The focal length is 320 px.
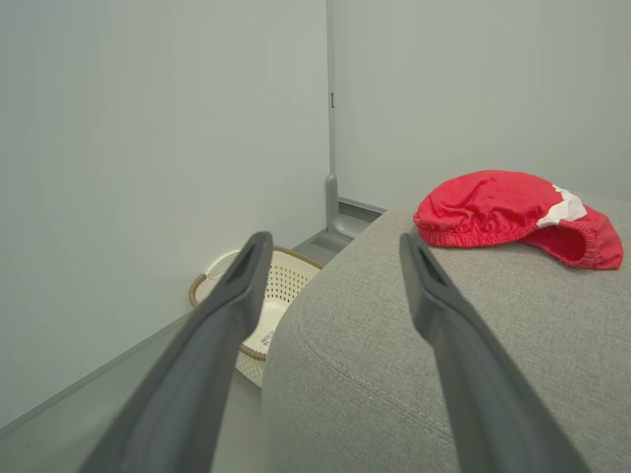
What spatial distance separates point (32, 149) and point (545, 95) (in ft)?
3.15

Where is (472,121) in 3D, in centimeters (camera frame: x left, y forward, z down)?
(-40.9, 80.6, -30.0)

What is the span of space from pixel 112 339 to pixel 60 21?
506 millimetres

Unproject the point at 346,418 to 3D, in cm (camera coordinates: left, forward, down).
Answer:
(-2.6, 26.7, 15.0)

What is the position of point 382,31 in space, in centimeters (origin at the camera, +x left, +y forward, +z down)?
(-18.1, 83.6, -55.6)

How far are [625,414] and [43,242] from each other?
0.67 meters

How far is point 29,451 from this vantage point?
0.49 m

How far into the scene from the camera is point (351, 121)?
1018 mm

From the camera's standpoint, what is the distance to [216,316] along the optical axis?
0.241 ft

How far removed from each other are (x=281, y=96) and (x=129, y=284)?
1.578 ft

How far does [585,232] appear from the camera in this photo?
0.964 feet

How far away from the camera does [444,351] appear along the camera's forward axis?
72mm

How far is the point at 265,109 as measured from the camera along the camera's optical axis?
66.9 cm

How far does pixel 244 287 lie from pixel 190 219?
23.11 inches

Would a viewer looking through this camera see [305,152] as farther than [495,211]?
Yes

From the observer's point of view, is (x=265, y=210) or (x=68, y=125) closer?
(x=68, y=125)

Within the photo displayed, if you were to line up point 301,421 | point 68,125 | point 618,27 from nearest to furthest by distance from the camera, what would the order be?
point 301,421, point 68,125, point 618,27

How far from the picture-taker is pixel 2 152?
1.298 ft

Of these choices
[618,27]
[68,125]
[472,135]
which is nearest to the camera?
[68,125]

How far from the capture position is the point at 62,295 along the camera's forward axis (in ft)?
1.66

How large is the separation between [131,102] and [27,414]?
0.54 m

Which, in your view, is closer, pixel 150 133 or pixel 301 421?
pixel 301 421

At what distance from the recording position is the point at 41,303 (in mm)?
488
